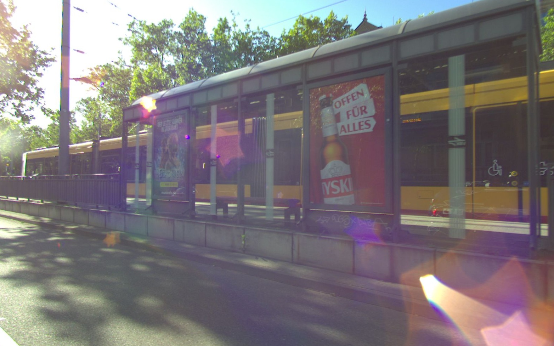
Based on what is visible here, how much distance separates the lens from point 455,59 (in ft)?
14.2

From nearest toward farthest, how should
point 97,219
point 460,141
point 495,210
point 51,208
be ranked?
point 460,141, point 495,210, point 97,219, point 51,208

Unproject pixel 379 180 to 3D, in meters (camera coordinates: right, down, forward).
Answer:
(1.33, 0.10, 4.75)

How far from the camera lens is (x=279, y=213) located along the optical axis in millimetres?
6923

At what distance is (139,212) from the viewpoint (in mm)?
7988

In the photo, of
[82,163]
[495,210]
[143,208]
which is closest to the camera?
[495,210]

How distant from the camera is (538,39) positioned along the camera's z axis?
3881mm

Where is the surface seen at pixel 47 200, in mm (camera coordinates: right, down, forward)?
(-7808, 929, 11430)

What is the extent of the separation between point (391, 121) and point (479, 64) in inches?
86.9

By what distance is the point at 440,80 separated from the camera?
6.07 metres

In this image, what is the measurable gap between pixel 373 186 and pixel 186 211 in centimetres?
422

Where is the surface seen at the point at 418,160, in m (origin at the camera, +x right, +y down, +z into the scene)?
(1.73, -0.14, 4.50)

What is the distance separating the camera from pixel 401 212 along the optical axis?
15.3ft

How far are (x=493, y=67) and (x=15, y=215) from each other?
47.1 feet

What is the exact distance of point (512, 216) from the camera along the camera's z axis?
20.3 ft

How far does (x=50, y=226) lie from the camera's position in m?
9.42

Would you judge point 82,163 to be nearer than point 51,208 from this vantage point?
No

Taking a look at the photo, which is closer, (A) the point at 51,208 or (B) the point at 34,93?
(A) the point at 51,208

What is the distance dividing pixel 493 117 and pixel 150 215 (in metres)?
7.36

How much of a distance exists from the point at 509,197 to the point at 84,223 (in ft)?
32.0

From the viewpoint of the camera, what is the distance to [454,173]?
4.32 meters

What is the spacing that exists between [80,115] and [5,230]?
181ft

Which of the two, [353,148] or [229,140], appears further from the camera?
[229,140]
